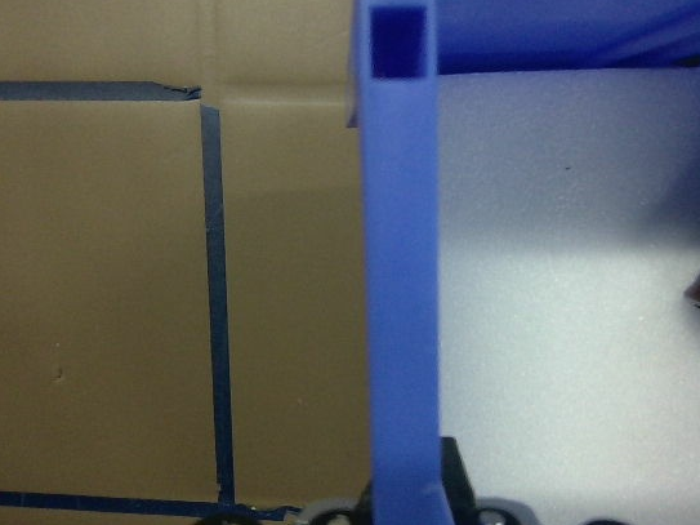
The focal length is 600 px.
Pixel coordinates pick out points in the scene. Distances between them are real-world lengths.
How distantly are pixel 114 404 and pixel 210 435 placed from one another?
0.059 meters

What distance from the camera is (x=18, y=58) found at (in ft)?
1.058

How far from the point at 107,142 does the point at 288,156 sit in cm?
9.8

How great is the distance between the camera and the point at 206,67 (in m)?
0.312

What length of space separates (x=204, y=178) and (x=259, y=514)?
0.195m

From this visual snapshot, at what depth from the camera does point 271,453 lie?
34.3 cm

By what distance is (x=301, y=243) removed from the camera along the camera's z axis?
322mm

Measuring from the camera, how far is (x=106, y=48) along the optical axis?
31.6 cm

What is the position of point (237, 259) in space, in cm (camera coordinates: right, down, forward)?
(-6.1, -0.1, 32.7)

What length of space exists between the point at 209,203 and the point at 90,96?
84 millimetres

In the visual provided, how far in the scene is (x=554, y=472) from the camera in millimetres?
236

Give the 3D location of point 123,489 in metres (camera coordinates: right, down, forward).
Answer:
(-0.134, 0.134, 0.358)

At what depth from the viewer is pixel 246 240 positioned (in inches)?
12.78

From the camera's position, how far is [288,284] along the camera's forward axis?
326 millimetres

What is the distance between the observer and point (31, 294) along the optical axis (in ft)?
1.127

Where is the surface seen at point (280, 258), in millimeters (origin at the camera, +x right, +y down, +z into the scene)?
(-38, -2, 324)

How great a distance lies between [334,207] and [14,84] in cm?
18.3

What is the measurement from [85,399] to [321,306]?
0.150m
